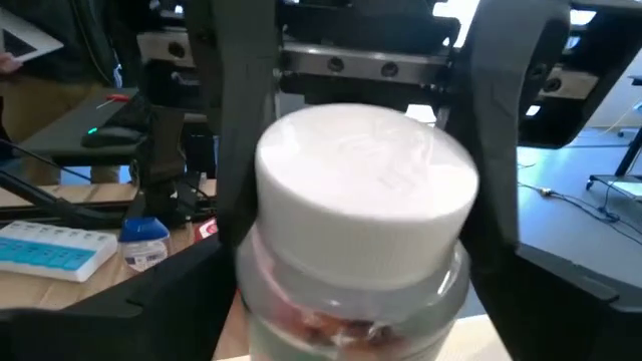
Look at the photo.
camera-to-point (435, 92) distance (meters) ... 0.13
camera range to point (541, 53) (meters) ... 0.11
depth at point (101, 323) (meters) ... 0.05
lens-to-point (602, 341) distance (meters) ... 0.06
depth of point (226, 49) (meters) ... 0.10
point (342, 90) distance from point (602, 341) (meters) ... 0.11
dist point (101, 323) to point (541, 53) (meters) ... 0.14
